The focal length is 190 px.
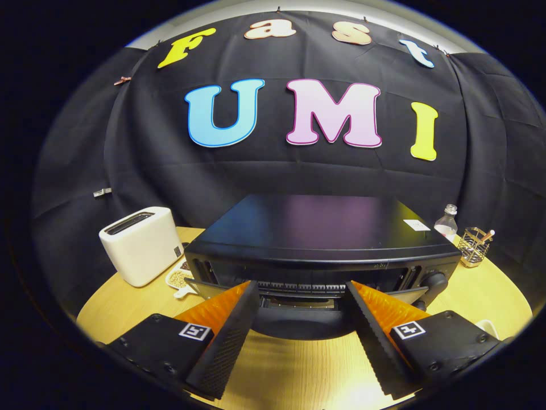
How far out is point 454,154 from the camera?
0.55 meters

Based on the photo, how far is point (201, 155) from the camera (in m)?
0.68

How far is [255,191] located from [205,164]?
0.774 ft

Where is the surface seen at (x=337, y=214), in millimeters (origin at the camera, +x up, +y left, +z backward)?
(-17, -95, -265)

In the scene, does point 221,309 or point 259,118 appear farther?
point 259,118

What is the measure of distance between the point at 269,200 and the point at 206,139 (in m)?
0.49

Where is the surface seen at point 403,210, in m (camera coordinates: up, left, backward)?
(-0.009, -0.223, -0.264)

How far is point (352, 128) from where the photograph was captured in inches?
23.48

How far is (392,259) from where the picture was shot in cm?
14.9

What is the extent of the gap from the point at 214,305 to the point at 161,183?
30.85 inches

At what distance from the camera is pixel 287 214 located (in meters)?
0.28

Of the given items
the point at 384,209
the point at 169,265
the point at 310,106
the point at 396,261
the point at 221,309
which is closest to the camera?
the point at 221,309

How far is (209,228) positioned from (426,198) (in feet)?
2.88

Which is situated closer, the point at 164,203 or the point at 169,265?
the point at 169,265

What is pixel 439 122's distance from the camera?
0.51 meters

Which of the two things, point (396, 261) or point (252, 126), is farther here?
point (252, 126)

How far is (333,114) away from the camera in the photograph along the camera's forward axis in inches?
23.16

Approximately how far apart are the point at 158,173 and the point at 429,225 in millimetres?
903

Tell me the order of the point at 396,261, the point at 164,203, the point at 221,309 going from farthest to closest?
1. the point at 164,203
2. the point at 396,261
3. the point at 221,309

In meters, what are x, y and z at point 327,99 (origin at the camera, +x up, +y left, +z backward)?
(0.458, -0.183, -0.571)

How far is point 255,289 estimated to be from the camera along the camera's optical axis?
0.13 meters

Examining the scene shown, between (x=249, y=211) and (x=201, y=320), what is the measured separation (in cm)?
22.7

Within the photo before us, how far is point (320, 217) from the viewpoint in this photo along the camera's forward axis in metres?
0.26
